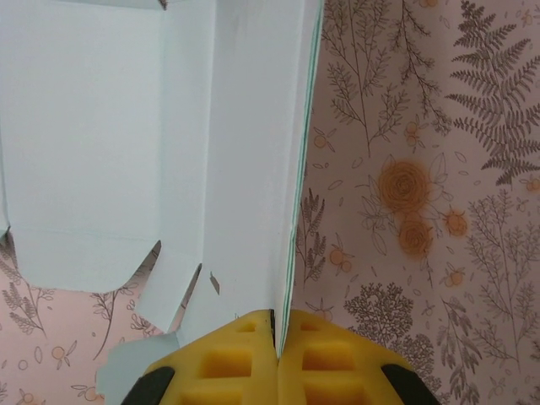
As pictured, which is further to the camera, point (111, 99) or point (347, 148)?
point (347, 148)

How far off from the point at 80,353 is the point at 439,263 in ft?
0.917

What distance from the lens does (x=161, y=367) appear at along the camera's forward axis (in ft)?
0.206

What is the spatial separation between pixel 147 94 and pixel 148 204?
70mm

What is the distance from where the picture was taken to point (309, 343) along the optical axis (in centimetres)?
7.1

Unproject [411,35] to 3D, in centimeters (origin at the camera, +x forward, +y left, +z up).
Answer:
(26.1, -11.1, 13.4)

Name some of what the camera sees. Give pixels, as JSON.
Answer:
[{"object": "panel", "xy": [245, 152]}]

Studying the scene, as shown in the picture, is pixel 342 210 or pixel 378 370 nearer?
pixel 378 370

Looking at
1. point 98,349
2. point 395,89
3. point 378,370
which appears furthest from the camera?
point 395,89

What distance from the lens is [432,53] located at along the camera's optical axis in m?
0.265

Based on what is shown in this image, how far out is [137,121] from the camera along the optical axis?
0.689 feet

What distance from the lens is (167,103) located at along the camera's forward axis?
206 mm

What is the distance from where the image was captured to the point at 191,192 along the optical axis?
0.193m

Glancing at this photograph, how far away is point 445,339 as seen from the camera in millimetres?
272

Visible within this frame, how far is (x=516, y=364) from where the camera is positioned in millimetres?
284

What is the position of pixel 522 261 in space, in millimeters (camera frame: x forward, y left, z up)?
(282, -217, -51)

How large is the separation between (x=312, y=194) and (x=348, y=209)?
0.031 metres

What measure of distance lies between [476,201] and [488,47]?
0.129 meters
